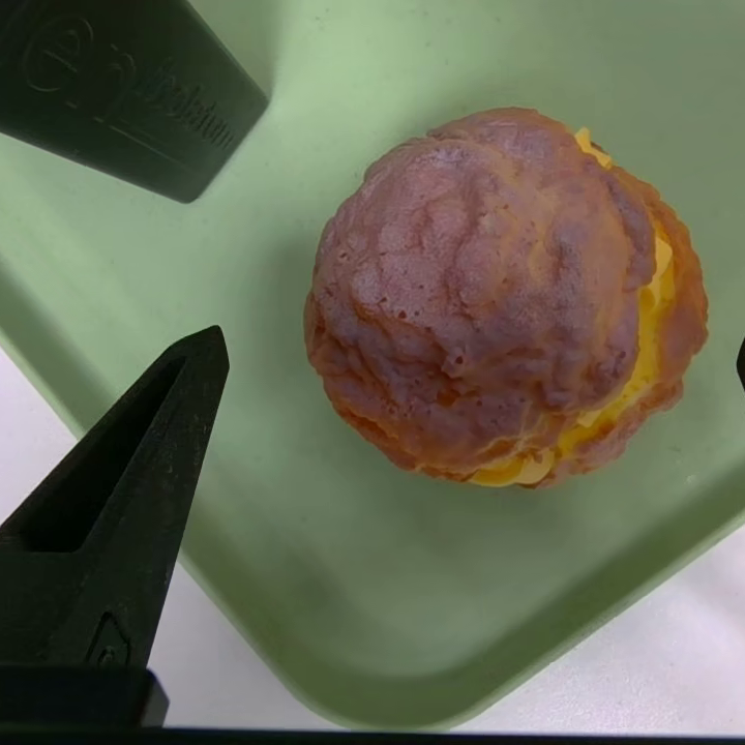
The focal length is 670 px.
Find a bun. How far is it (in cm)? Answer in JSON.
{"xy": [495, 300], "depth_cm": 10.4}
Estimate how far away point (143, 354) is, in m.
0.167
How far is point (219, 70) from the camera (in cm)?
12.8
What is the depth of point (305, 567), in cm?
17.1
